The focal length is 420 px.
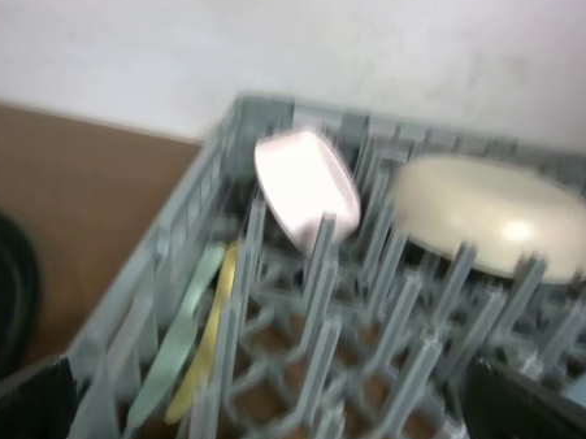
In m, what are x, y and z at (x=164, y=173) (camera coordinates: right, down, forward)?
(-0.165, -0.059, 0.531)

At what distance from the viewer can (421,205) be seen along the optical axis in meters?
0.366

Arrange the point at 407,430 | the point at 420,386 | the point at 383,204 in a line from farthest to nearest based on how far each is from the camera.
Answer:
1. the point at 383,204
2. the point at 407,430
3. the point at 420,386

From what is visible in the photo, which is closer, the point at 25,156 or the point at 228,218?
the point at 228,218

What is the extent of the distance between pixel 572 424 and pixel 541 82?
57.9 cm

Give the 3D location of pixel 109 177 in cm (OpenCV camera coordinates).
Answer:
(-22.2, -5.1, 49.7)

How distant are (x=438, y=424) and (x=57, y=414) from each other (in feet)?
0.844

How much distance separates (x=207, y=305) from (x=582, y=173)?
0.518 metres

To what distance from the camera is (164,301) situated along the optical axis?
272mm

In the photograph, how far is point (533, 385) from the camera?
79 millimetres

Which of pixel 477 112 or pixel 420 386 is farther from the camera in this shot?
pixel 477 112

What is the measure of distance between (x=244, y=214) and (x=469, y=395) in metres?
0.365

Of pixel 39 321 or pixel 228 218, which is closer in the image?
pixel 39 321

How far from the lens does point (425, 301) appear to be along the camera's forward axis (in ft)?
1.226

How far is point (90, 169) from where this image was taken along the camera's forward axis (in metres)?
0.507

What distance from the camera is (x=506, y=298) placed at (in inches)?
13.70

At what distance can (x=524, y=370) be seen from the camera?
0.318 metres

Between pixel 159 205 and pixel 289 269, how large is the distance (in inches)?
7.18

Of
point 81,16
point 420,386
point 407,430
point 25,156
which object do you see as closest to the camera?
point 420,386

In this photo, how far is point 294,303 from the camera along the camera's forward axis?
342 mm

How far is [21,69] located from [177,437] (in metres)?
0.620

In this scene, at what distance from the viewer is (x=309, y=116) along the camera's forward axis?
0.547 m

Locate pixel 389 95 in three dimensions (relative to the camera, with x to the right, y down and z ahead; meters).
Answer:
(0.127, -0.165, 0.570)
